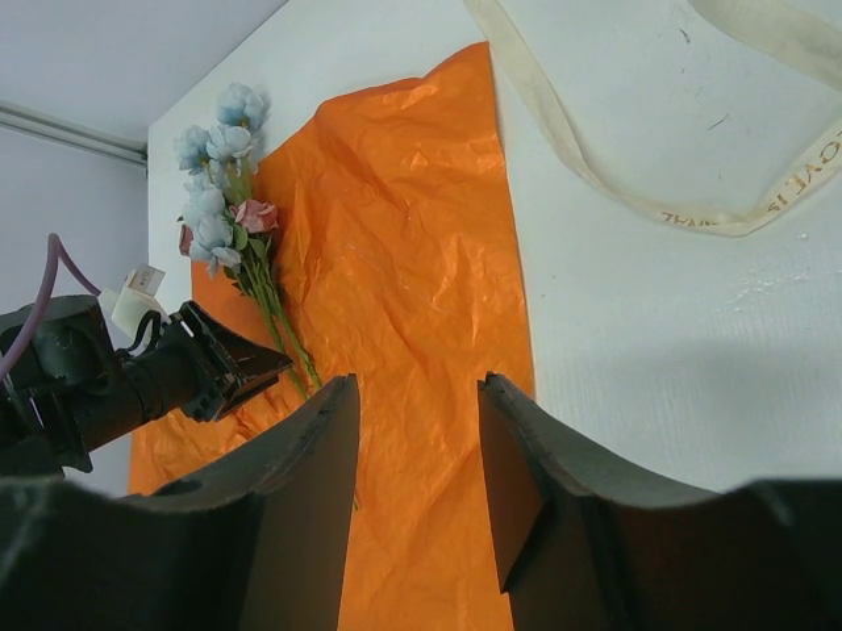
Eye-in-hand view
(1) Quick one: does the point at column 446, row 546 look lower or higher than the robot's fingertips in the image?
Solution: In the image, the point at column 446, row 546 appears lower than the robot's fingertips.
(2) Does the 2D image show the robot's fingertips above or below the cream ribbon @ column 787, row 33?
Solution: In the 2D image, the robot's fingertips are below the cream ribbon @ column 787, row 33.
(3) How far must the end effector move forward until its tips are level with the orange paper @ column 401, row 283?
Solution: Looks like 248 mm.
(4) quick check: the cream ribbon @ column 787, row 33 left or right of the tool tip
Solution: Right, I think.
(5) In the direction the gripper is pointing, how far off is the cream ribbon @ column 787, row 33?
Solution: 247 mm or so.
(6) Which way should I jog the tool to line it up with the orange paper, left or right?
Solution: Left for the orange paper.
